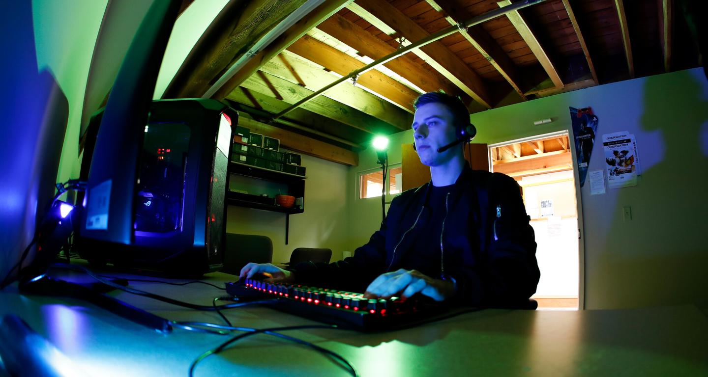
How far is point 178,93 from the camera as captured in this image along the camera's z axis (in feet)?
11.0

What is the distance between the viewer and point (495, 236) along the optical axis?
0.93 m

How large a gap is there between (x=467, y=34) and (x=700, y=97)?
7.28 feet

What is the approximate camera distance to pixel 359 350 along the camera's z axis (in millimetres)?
321

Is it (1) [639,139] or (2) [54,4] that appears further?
(1) [639,139]

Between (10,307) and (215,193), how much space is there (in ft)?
2.27

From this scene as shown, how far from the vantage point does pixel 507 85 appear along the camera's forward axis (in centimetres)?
412

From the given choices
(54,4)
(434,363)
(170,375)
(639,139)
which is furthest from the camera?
(639,139)

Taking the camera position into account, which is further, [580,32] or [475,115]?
[475,115]

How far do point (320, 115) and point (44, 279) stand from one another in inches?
181

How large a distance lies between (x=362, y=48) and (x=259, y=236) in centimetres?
198

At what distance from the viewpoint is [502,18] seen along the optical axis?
2.96 meters

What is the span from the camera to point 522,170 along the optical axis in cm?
602

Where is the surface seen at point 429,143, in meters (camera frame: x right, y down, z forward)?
(0.29, -0.17, 1.29)

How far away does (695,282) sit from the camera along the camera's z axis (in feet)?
9.16

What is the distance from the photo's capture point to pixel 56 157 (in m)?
0.76

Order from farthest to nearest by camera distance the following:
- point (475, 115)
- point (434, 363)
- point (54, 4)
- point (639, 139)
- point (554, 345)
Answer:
point (475, 115) > point (639, 139) > point (54, 4) > point (554, 345) > point (434, 363)

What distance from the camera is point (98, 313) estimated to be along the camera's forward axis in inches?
16.4

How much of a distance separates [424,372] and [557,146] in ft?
21.4

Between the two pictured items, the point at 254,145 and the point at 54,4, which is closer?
the point at 54,4

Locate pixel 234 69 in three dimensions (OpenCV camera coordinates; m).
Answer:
(-1.10, -1.09, 3.13)

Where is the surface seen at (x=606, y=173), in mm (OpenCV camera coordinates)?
(2481, -152, 3342)

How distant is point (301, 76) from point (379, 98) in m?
1.24
